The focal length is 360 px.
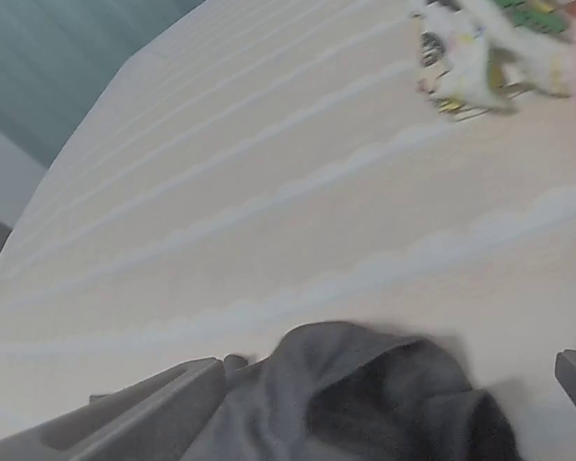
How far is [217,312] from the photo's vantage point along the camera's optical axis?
0.721 feet

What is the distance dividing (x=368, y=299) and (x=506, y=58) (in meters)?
0.135

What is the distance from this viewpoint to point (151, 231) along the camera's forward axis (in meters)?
0.329

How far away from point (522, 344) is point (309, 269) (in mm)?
109

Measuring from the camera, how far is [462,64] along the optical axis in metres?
0.161

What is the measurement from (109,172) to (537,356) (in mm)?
549

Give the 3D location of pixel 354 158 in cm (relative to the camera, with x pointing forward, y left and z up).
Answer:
(21.4, -3.9, 4.3)

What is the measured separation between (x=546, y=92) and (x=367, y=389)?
0.530ft

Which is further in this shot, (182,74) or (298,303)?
(182,74)

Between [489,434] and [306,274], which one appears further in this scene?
[306,274]

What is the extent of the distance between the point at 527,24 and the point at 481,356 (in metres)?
0.153

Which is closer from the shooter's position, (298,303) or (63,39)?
(298,303)

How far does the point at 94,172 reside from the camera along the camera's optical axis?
580 mm

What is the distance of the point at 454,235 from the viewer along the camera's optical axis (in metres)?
0.148

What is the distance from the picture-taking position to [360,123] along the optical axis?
22.8 cm

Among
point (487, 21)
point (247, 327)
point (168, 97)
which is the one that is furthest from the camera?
point (168, 97)

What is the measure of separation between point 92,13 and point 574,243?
1912mm

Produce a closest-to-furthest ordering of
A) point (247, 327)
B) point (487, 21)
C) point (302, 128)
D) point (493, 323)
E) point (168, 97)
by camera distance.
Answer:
point (493, 323)
point (487, 21)
point (247, 327)
point (302, 128)
point (168, 97)

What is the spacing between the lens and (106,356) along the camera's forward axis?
273mm

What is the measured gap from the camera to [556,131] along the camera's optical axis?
0.446ft

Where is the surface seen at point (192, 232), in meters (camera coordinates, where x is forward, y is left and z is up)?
(0.282, 0.073, -0.002)

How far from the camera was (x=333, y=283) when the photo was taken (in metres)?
0.177

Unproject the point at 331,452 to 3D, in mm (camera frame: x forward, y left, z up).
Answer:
(103, -10, -67)
